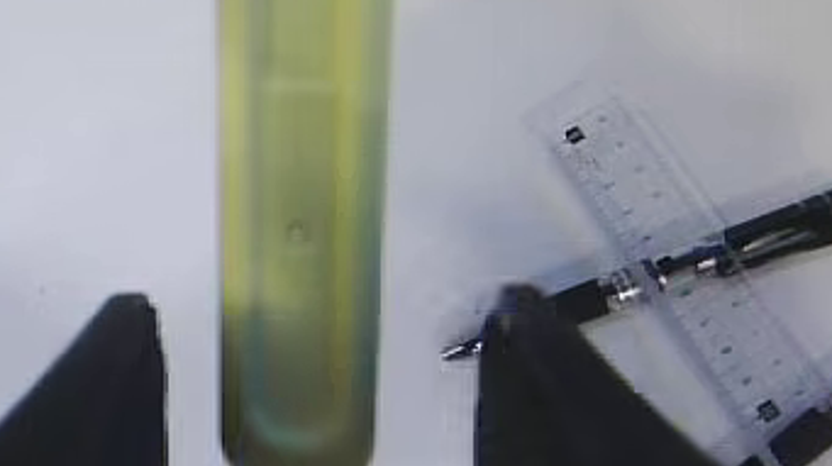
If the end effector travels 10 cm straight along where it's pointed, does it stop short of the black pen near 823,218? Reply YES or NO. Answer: YES
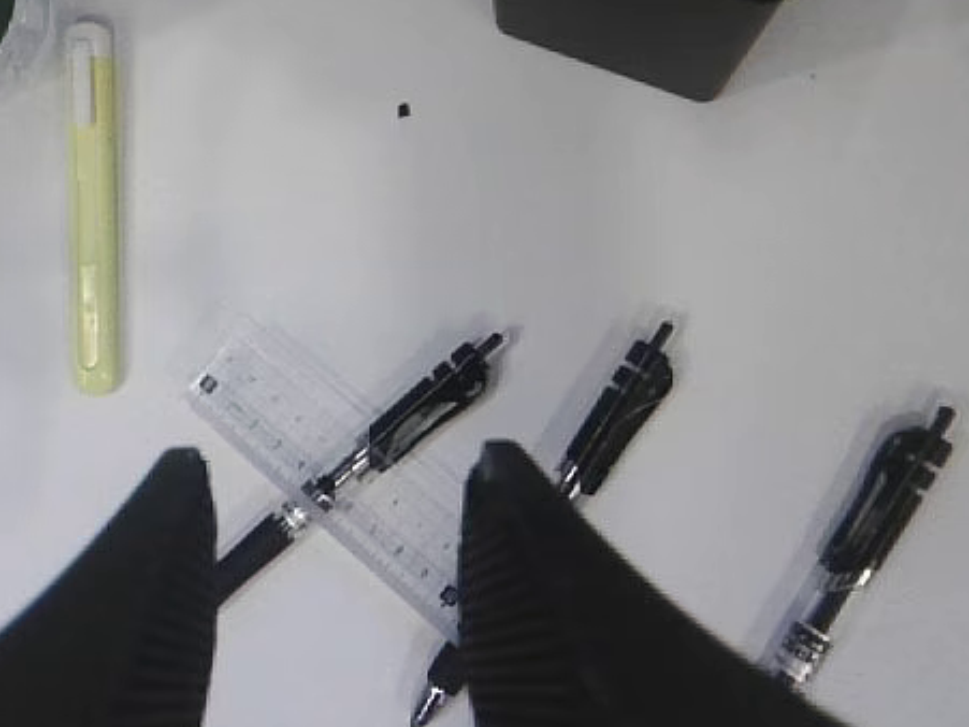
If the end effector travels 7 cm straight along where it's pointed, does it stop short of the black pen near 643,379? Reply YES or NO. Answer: YES
